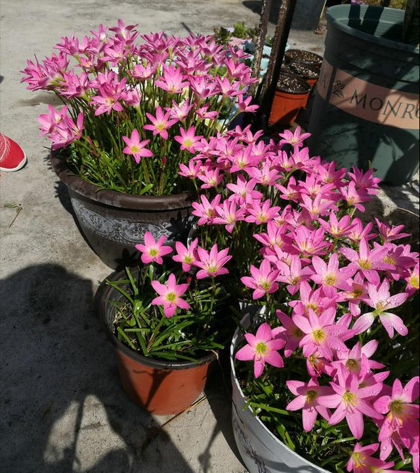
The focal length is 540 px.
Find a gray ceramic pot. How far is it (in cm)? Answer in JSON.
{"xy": [123, 216], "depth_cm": 88.0}
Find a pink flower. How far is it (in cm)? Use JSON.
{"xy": [350, 401], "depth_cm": 53.7}
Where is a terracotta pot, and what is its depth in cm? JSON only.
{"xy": [151, 372], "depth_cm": 73.1}
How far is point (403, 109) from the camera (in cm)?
101.3
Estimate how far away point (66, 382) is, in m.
0.844
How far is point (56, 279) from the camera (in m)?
1.002
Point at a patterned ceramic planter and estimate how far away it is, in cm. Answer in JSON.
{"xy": [255, 430], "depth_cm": 64.6}
